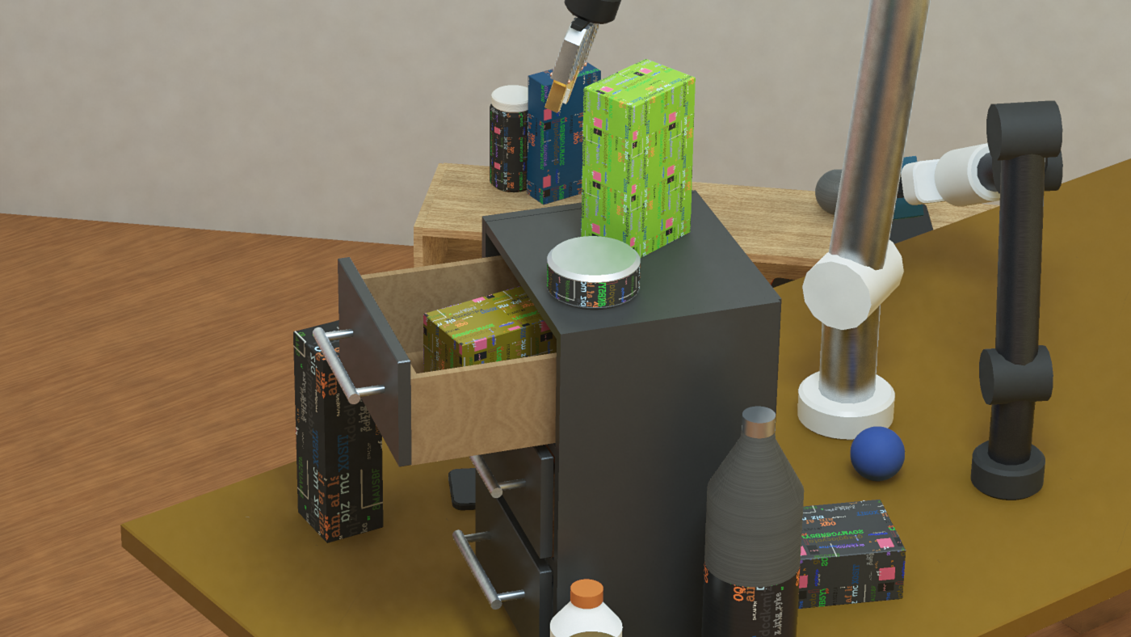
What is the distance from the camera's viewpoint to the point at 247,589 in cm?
352.1

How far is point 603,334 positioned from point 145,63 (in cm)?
295.1

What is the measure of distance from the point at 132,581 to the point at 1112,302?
1.73 meters

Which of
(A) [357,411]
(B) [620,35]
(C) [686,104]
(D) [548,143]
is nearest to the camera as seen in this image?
(C) [686,104]

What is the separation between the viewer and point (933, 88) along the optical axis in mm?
5845

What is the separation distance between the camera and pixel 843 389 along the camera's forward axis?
377.8cm

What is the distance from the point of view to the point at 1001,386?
362.4 cm

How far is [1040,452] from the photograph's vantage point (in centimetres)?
370.4

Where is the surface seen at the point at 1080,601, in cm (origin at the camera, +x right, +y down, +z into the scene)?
(51.1, 28.1, 355.1)

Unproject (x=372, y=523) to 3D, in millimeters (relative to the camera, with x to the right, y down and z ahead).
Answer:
(-194, 207, 3615)

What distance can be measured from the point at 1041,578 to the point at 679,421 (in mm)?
489

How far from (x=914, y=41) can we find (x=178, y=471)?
217.3cm

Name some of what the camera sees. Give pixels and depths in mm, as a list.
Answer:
- bottle (753, 537): 3228 mm

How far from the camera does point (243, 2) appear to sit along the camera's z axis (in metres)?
5.95

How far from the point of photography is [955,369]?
392.3 cm

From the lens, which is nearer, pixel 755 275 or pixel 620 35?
pixel 755 275

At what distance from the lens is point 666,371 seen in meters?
3.25

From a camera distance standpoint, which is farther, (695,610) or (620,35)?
(620,35)
